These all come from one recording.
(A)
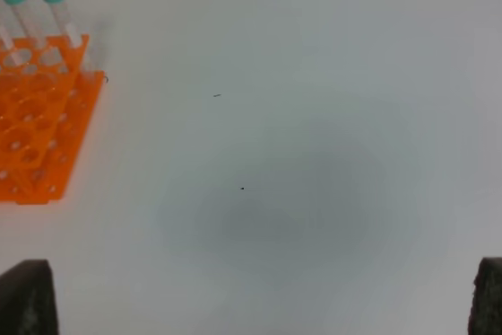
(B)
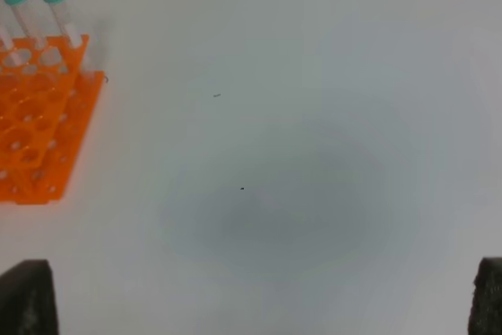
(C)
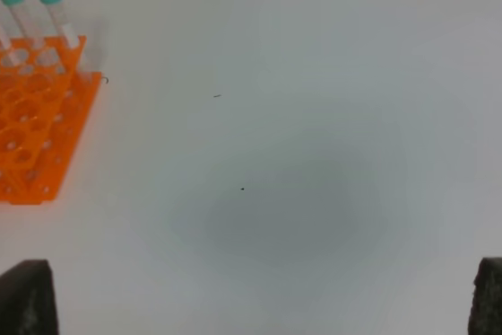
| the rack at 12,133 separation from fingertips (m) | 0.411 |
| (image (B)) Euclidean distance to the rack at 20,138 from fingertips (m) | 0.403 |
